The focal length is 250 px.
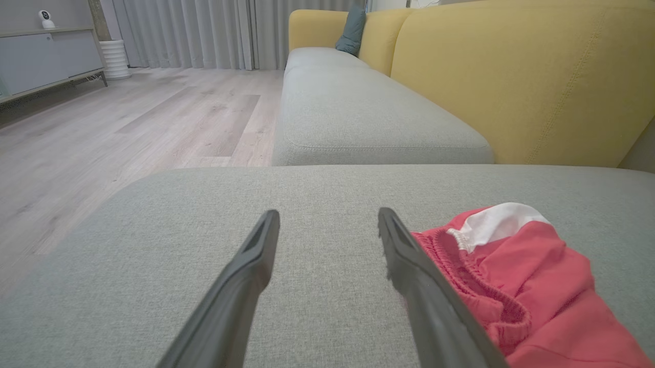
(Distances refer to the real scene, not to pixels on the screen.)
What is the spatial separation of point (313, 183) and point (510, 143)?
0.578 metres

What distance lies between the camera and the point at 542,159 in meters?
0.589

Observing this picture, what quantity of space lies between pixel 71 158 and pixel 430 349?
1.657m

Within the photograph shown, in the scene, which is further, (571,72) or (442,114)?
(442,114)

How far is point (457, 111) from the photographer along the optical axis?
84.0 centimetres

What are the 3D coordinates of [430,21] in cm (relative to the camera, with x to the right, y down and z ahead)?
(44.1, -74.7, 105.0)

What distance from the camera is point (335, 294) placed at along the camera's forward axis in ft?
0.685

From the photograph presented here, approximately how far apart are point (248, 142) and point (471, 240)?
1321mm

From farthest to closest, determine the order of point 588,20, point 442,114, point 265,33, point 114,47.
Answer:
point 265,33 > point 114,47 > point 442,114 > point 588,20

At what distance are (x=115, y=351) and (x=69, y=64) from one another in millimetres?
2788

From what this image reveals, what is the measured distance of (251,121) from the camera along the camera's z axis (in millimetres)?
1641

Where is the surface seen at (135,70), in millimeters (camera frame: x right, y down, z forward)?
(-2378, -1556, 3006)

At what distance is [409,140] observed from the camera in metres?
0.599

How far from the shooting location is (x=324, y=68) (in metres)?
1.285

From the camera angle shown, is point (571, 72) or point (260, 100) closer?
point (571, 72)

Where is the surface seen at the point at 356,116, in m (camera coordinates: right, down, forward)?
(0.078, -0.208, 0.658)

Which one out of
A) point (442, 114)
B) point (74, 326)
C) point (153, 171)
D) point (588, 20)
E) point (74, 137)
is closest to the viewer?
point (74, 326)

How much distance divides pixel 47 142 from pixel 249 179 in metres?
1.661

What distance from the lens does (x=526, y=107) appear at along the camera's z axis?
1.920 feet

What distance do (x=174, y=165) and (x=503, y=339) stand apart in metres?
1.275

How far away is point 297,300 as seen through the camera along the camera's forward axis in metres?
0.203

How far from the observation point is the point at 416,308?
0.073m

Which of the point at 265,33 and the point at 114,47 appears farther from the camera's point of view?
the point at 265,33
